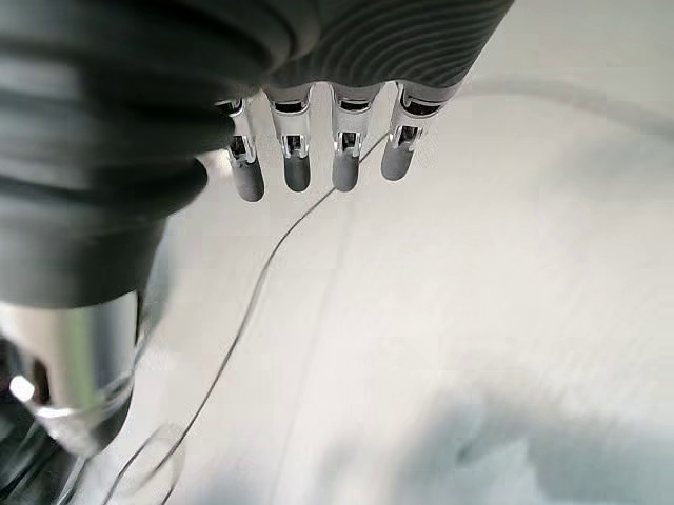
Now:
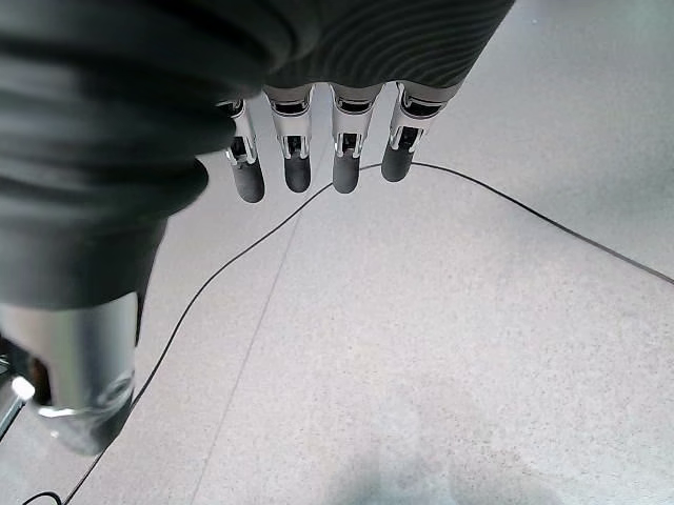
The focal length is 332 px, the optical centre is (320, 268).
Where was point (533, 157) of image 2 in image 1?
[643, 51]
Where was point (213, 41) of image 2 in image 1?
on the gripper
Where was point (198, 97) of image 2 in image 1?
on the gripper
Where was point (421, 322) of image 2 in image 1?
[512, 253]
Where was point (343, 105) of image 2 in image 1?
on the gripper
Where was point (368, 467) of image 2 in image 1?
[460, 397]
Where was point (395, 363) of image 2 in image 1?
[484, 297]
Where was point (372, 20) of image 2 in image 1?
on the gripper
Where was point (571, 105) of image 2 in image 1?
out of view
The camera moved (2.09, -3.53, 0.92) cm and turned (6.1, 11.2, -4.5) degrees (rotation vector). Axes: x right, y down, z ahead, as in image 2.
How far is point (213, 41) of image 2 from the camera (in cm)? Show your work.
Match in image 1: it moves with the camera, so can't triangulate
Depth: about 4.5 cm
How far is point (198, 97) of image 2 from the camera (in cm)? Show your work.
Match in image 1: it moves with the camera, so can't triangulate
Depth: about 4.9 cm
